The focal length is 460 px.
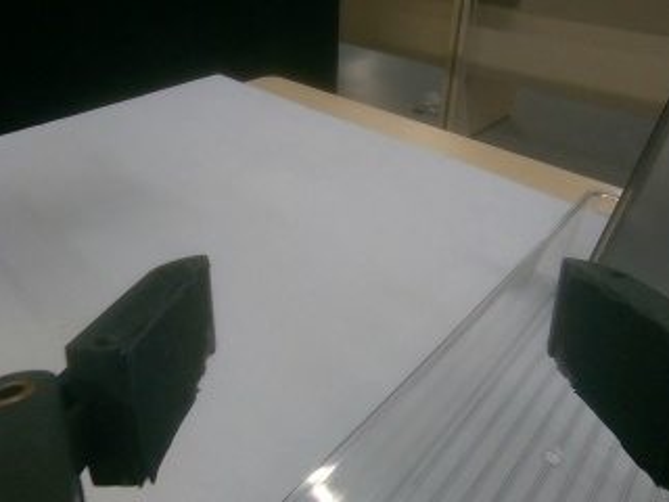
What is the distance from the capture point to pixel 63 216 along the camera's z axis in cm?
38.0

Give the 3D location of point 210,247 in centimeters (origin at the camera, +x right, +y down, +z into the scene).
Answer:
(-9.3, -0.2, 34.3)

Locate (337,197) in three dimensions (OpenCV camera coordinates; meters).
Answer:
(0.003, -0.046, 0.397)

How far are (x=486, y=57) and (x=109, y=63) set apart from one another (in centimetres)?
126.8

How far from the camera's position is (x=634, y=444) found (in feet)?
0.242

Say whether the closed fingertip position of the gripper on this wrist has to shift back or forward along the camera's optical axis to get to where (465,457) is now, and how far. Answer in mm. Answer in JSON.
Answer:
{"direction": "forward", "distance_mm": 93}

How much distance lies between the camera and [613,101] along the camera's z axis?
1.453 metres

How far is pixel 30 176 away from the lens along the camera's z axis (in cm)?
43.1

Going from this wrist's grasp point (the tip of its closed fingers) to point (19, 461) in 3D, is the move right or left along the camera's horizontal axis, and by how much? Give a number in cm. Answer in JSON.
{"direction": "left", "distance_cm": 4.3}

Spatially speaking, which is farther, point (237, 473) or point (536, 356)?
point (536, 356)

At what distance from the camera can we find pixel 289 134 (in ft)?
1.639

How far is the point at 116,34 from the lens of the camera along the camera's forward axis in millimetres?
1084

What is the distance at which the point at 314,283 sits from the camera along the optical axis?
30.9 cm

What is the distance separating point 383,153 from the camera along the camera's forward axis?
46.0cm

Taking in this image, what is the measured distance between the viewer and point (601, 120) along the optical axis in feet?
7.150

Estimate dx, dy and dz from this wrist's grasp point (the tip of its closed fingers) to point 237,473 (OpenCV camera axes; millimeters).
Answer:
(-55, 96, 98)

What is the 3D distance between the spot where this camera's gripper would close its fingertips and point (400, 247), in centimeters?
22.9

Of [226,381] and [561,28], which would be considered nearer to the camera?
[226,381]

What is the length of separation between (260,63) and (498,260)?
1397 mm

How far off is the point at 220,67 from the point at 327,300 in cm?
127.8

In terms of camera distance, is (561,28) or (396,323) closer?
(396,323)

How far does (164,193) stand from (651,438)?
0.400 metres

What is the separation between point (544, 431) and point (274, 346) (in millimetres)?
148

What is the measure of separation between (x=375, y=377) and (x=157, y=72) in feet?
3.961

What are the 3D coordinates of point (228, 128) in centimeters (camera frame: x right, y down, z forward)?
(-11.9, -13.8, 51.4)

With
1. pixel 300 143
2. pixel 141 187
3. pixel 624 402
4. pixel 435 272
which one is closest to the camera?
pixel 624 402

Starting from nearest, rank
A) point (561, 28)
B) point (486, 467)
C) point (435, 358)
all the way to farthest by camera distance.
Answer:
point (435, 358) < point (486, 467) < point (561, 28)
